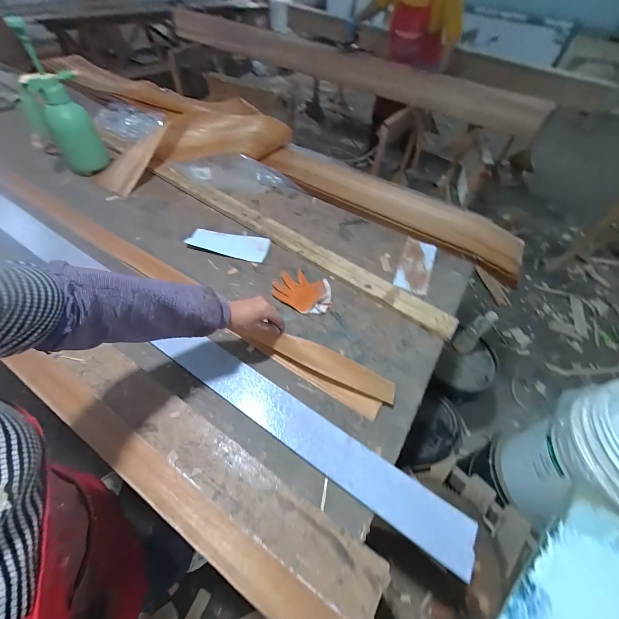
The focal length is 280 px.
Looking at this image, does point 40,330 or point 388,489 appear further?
point 388,489

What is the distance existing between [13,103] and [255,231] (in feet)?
5.889

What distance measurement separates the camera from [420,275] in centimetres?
84.4

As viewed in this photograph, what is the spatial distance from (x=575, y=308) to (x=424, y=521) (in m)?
2.542

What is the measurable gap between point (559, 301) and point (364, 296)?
90.22 inches

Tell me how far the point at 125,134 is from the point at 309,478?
160.7 centimetres

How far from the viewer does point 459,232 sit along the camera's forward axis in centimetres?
102.8

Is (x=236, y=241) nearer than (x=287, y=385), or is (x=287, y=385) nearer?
(x=287, y=385)

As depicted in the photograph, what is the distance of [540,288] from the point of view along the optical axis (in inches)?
87.78

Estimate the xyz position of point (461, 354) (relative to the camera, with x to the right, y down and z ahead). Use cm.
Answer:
(63.9, 18.9, 118.7)

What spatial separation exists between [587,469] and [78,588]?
96.5 centimetres

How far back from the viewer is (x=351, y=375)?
1.884 ft

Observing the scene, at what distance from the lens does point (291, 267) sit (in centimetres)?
79.9

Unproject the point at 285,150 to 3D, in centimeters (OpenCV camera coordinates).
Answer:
(-10.6, -69.7, 123.9)

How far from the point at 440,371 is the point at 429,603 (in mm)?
690

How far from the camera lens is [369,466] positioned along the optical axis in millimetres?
504

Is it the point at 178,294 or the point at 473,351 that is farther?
the point at 473,351

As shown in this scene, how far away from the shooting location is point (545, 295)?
2.189 metres

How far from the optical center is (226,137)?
42.54 inches

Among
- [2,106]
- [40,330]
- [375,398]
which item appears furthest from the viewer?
[2,106]

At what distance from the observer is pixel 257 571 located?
1.270 feet

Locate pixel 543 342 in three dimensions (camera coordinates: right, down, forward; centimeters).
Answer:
(155.7, 21.8, 188.0)

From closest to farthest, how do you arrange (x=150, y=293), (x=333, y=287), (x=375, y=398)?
1. (x=150, y=293)
2. (x=375, y=398)
3. (x=333, y=287)
